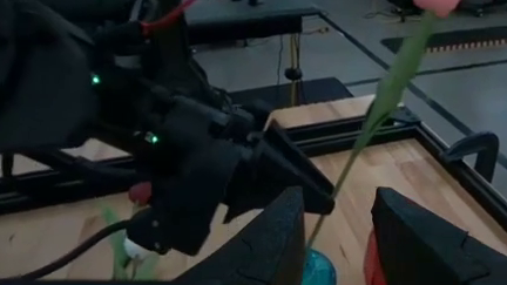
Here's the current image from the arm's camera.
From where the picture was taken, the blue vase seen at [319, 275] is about 13 in away.
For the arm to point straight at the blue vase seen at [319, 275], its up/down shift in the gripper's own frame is 7 in down.
